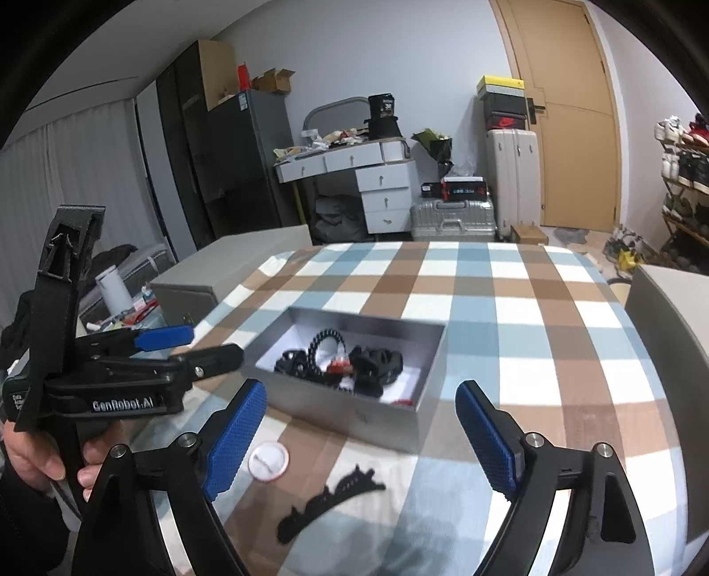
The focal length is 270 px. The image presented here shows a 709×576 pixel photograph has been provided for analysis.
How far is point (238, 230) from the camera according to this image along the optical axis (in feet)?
7.15

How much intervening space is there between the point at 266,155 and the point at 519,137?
172.2cm

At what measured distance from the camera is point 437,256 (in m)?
0.51

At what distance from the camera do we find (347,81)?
160.1 centimetres

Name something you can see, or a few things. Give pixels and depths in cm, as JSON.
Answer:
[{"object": "checked tablecloth", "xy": [510, 310], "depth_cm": 32.7}, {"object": "grey box", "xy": [426, 355], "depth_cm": 26.1}, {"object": "round white badge", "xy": [268, 461], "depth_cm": 20.5}]

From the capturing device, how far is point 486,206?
49.44 inches

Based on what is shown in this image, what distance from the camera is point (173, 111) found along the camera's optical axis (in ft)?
5.43

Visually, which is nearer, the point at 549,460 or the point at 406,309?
the point at 549,460

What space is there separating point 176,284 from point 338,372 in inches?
21.44

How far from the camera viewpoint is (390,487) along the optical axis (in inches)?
6.85

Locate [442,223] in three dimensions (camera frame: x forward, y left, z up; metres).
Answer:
(1.396, -0.433, 0.459)

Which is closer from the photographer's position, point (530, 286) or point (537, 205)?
point (530, 286)

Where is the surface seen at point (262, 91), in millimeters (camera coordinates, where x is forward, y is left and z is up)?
(1539, 785, 1702)

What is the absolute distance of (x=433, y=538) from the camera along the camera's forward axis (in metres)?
0.13

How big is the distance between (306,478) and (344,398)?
8.2cm

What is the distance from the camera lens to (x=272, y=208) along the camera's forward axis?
192.2cm

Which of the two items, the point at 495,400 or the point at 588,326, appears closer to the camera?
the point at 495,400

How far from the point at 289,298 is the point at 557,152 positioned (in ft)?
7.12
